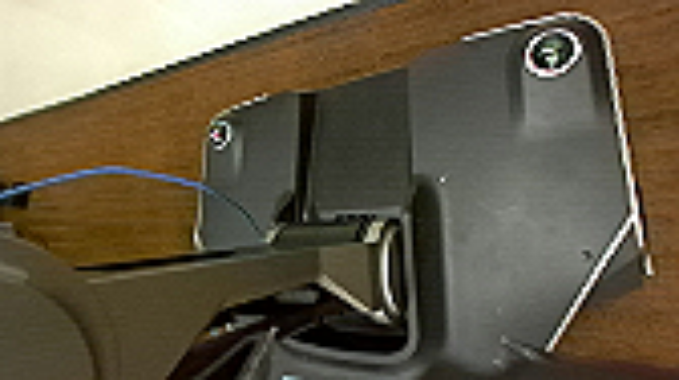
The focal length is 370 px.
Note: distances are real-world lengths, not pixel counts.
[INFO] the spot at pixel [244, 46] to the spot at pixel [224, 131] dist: 16.8 in
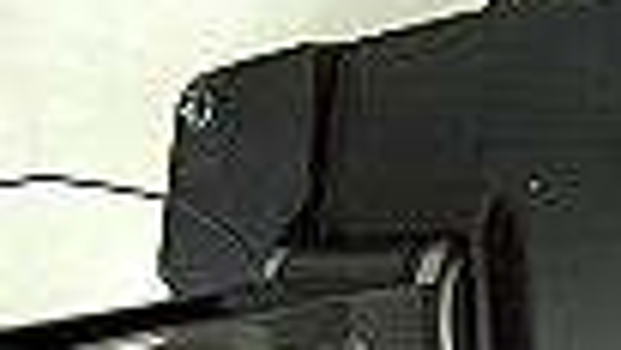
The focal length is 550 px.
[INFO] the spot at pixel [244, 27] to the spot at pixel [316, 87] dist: 19.5 in
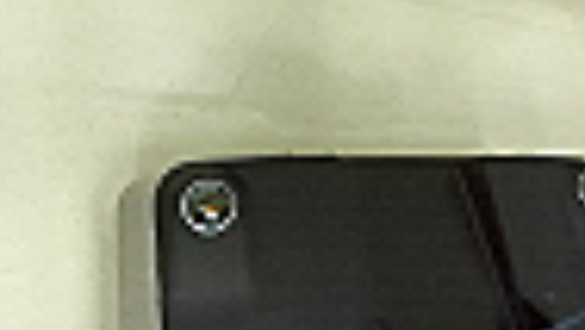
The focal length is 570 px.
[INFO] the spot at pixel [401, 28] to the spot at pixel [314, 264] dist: 25.9 in
